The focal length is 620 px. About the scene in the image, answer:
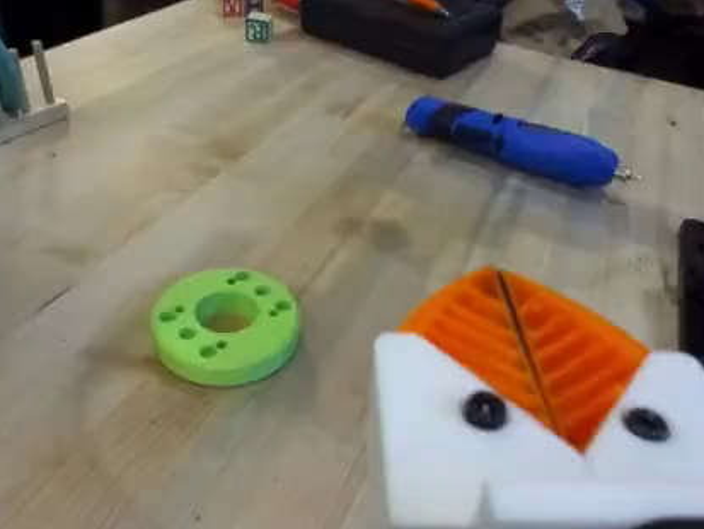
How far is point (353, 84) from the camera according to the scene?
0.73 meters

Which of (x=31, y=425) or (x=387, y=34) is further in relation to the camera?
(x=387, y=34)

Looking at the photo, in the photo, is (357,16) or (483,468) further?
(357,16)

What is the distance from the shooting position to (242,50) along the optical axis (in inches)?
30.66

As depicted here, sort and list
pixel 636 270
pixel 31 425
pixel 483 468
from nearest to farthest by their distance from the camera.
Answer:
pixel 483 468
pixel 31 425
pixel 636 270

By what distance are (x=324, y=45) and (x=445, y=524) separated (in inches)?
31.60

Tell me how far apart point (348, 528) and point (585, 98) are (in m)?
0.65

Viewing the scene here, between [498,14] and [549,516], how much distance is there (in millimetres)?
864

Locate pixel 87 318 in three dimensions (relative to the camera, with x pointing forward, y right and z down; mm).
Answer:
(385, -164, 33)

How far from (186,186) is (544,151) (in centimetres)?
32.1

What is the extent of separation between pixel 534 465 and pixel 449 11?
2.556ft

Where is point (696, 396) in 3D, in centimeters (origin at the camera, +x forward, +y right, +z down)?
(11.7, 6.4, 2.5)

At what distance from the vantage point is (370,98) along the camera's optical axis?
70.2cm

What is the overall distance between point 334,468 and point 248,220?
0.23m

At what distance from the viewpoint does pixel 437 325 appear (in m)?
0.14

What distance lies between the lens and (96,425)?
32.6 centimetres

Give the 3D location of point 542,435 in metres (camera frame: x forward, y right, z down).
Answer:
(0.106, 0.032, 0.029)

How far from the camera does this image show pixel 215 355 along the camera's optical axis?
13.71 inches

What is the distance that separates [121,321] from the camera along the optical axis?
387 mm

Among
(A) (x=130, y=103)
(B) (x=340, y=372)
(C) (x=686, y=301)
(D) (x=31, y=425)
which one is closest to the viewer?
(D) (x=31, y=425)

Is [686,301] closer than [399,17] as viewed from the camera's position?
Yes

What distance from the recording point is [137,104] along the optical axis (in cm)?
62.6

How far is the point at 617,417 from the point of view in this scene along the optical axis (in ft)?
0.36
